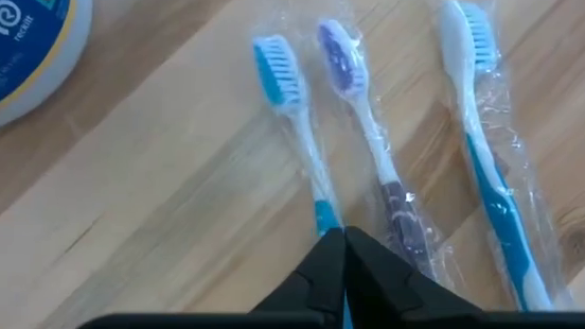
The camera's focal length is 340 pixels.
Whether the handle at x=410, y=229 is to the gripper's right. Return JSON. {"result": true}
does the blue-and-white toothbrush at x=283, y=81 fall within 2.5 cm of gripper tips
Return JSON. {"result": false}
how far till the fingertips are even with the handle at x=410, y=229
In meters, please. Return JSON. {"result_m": 0.019}
